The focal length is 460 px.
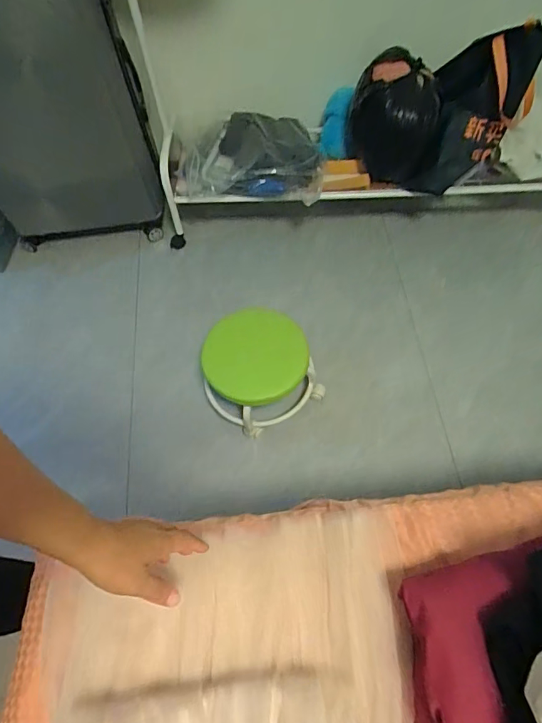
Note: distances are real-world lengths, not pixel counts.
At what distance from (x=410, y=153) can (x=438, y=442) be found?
757 millimetres

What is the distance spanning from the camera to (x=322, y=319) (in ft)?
4.535

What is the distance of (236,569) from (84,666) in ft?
0.585

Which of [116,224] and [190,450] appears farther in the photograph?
[116,224]

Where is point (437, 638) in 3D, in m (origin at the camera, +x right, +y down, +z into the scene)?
(0.158, 0.264, 0.435)

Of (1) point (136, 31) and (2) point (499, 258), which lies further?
(2) point (499, 258)

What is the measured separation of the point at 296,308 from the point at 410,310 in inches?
13.22

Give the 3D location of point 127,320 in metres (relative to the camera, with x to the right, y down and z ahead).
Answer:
(-0.496, -0.143, 1.594)

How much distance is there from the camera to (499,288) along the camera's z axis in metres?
1.305

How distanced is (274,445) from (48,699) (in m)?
0.825

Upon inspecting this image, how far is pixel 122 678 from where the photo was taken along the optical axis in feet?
1.509

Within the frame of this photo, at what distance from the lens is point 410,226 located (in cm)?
150.7

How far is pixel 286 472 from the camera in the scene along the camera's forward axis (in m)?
1.099

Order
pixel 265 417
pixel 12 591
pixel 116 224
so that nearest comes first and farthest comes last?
pixel 12 591
pixel 265 417
pixel 116 224

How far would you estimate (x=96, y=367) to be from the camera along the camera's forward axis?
155.6 cm

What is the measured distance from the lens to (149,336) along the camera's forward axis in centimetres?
155.0

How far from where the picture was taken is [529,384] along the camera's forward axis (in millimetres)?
1141

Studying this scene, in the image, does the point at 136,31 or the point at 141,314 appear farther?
the point at 141,314

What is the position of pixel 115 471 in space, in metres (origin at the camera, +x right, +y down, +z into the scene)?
(-0.456, 0.321, 1.346)

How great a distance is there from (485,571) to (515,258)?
1215mm

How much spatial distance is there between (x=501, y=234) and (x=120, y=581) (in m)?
1.483

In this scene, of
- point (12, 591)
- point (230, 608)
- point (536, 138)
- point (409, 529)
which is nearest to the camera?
point (230, 608)

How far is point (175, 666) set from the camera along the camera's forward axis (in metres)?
0.469
